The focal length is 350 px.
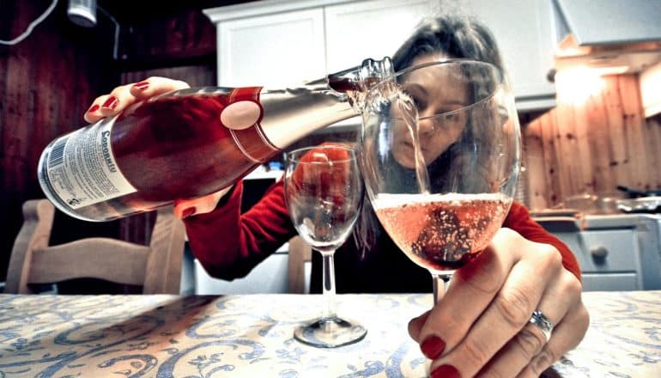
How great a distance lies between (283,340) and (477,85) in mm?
274

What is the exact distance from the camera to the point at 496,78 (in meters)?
0.20

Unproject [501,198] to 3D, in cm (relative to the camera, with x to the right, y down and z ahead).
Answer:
(10, 1, 21)

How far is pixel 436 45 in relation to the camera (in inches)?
28.9

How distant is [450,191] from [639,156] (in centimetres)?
213

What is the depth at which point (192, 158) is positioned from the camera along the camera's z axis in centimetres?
42

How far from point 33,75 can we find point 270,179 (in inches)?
48.7

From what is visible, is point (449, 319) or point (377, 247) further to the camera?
point (377, 247)

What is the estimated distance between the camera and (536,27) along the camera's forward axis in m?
1.66

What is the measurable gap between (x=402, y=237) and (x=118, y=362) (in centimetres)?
26

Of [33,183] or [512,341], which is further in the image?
[33,183]

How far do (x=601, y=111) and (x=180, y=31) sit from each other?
2530 millimetres

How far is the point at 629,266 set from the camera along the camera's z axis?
1.25 meters

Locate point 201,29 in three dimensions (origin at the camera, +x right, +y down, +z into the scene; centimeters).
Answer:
(-84, -104, 226)

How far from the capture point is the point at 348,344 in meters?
0.31

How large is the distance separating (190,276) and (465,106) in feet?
5.87

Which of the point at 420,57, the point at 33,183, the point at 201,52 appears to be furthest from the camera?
the point at 201,52

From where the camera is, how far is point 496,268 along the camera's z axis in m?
0.22

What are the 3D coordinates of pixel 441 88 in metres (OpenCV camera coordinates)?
(0.07, -0.06, 0.21)

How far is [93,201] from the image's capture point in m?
0.37

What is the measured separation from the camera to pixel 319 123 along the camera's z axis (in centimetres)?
43

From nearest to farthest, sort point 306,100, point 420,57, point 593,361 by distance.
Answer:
point 593,361 < point 306,100 < point 420,57

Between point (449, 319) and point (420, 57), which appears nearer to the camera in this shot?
point (449, 319)
